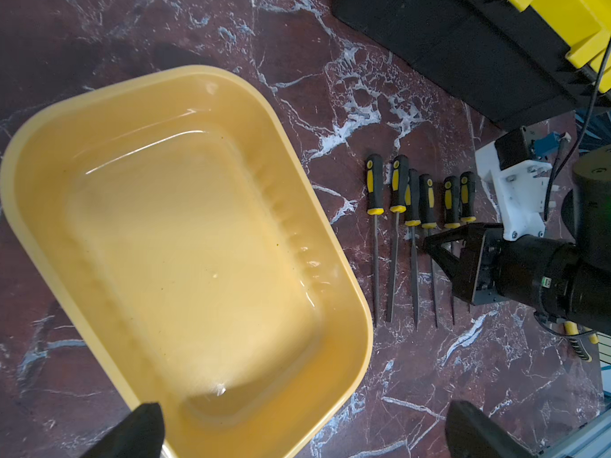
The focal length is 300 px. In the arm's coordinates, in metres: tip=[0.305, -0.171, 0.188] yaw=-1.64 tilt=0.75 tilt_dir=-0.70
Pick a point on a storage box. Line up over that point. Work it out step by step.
Storage box: pixel (29, 173)
Going straight down, the gripper lands at: (203, 334)
Offset right in the picture ≈ -0.104 m
Offset up in the picture ≈ 0.095 m
Picture right, in the arm's axes = (cos(yaw), sin(yaw)) = (cos(-1.64), sin(-1.64)) = (-0.069, -0.998)
Picture up, in the arm's axes = (-sin(yaw), cos(yaw)) = (0.998, -0.069)
Move = offset right · picture right + offset up · picture up = -0.104 · (-0.069, -0.998) + 0.095 · (0.998, -0.069) = (0.102, 0.097) m
Target = tip + move = (0.305, -0.171) + (0.102, 0.097) = (0.407, -0.074) m
Distance to move = √(0.102² + 0.097²) = 0.141 m
Lined up before moving (within 0.02 m)? 0.141 ≥ 0.02, so no
